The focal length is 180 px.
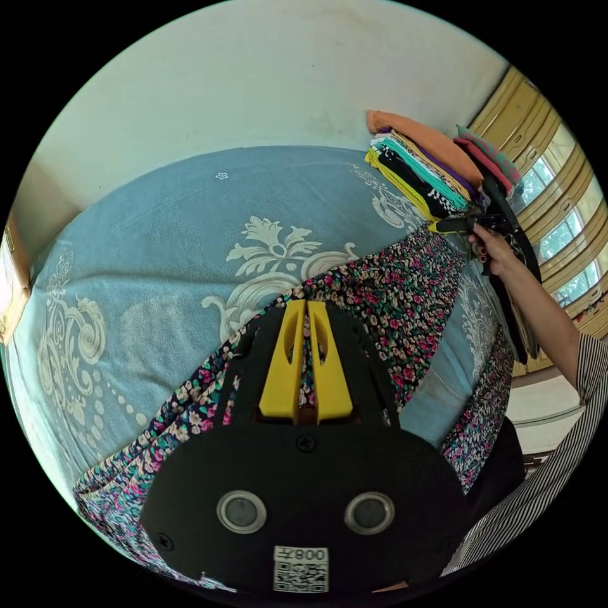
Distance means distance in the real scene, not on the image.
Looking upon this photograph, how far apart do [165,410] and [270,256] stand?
224 millimetres

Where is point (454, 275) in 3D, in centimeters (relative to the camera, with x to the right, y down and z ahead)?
(36.9, -8.2, 34.7)

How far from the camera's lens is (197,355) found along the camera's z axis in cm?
17.0

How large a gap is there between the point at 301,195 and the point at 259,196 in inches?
3.18

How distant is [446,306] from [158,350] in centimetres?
45.9

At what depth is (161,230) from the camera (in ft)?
0.657

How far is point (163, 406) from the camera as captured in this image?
0.434 ft

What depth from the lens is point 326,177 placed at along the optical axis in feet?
1.129

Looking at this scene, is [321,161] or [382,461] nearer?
[382,461]

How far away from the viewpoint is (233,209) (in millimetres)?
244

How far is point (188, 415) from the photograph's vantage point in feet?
0.426

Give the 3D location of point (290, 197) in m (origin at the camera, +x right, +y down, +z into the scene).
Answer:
(-0.026, -0.199, 0.286)

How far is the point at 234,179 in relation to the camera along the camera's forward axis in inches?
10.55

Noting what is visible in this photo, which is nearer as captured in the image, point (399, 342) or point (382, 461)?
point (382, 461)

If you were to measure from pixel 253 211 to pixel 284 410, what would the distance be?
0.920 feet

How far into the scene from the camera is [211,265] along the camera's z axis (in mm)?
207

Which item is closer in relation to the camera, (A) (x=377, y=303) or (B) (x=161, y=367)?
(B) (x=161, y=367)

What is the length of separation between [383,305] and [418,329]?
7.5cm

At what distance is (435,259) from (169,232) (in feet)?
1.723

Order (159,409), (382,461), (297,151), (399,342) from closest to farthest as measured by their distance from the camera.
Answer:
(382,461) < (159,409) < (399,342) < (297,151)

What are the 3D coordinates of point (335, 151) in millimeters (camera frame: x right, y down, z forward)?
(97, -497, 429)

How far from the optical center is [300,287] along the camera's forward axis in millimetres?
215

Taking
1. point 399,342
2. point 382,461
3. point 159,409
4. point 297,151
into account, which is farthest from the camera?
point 297,151
